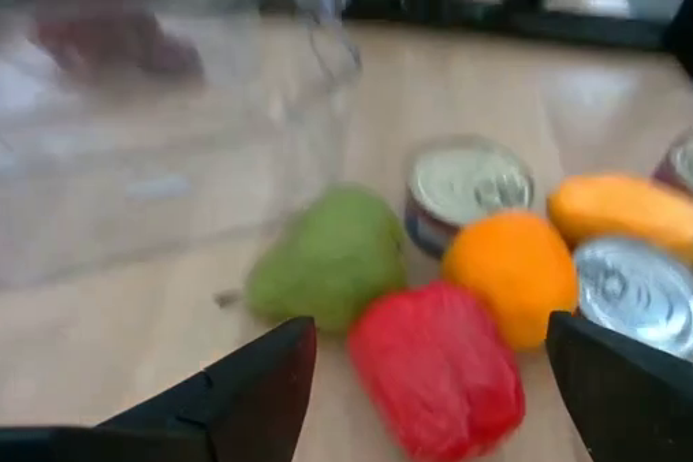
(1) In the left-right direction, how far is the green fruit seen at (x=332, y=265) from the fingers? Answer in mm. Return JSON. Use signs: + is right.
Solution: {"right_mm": -40}
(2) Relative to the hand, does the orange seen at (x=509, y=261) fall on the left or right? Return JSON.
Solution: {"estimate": "right"}
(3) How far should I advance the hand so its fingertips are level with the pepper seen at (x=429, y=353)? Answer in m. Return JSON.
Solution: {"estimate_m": 0.063}
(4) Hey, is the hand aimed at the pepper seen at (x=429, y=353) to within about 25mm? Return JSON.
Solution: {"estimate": false}
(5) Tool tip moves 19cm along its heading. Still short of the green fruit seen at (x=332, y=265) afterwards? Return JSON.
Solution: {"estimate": false}
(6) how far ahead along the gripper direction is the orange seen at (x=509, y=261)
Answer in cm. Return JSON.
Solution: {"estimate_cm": 11.0}
